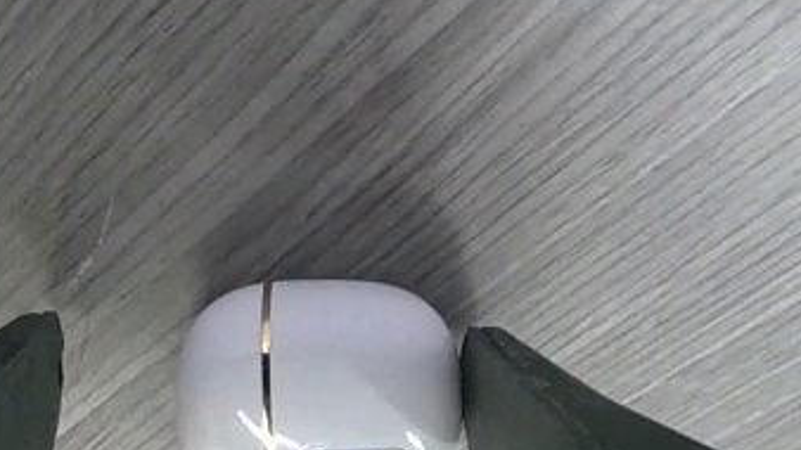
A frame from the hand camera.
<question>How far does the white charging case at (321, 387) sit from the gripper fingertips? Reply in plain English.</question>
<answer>The white charging case at (321, 387) is located 18 millimeters from the end effector's fingertips.</answer>
